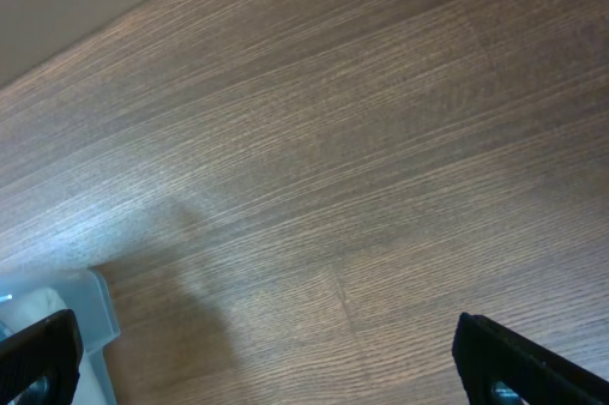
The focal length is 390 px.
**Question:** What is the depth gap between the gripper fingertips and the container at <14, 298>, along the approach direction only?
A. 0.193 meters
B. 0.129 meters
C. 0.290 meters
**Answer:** B. 0.129 meters

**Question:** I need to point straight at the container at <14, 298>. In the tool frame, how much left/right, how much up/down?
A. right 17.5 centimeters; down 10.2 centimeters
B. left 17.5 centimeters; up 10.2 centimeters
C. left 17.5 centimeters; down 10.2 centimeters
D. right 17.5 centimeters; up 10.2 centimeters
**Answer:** C. left 17.5 centimeters; down 10.2 centimeters

